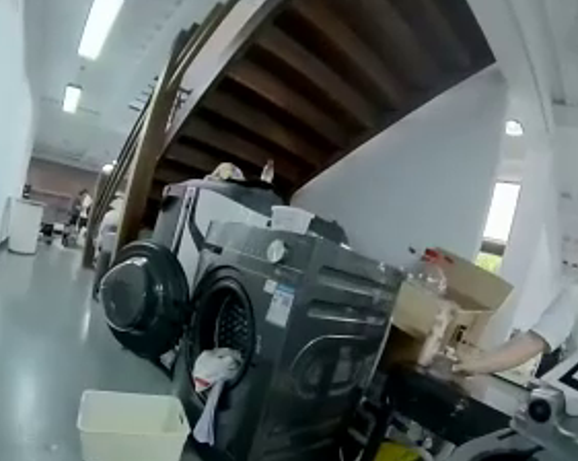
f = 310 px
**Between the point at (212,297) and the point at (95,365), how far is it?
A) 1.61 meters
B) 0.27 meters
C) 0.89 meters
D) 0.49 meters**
C)

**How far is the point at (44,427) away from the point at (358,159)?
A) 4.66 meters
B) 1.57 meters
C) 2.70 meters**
C)

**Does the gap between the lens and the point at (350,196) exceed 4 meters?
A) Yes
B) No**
B)

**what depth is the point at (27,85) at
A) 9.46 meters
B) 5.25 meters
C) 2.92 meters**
C)

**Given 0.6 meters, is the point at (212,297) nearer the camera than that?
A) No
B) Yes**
A)

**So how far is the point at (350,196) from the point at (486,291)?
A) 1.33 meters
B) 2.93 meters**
A)

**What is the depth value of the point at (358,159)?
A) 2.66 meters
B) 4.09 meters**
A)

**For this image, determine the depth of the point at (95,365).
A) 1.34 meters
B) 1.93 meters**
A)

